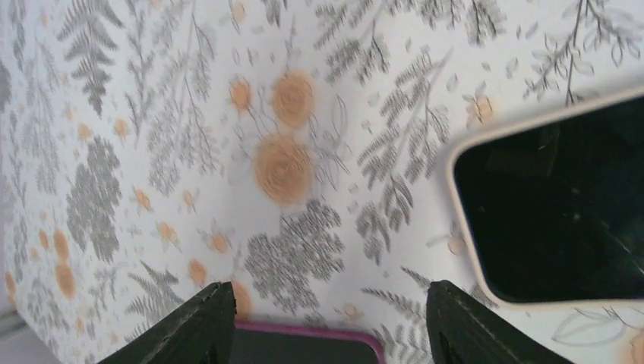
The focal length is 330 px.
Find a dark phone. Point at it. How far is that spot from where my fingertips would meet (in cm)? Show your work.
Where the fingertips would meet: pixel (329, 299), depth ≈ 9.5 cm
Dark phone: pixel (550, 180), depth ≈ 12.6 cm
Ahead = object depth - fingertip depth = 12.6 - 9.5 = 3.1 cm
Right of the fingertips ≈ 8.6 cm
Down from the fingertips ≈ -3.5 cm
Distance = √(ahead² + right² + down²) = √(3.1² + 8.6² + (-3.5)²) = 9.8 cm
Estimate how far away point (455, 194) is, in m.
0.140
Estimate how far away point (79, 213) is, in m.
0.322
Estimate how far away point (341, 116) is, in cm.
17.4
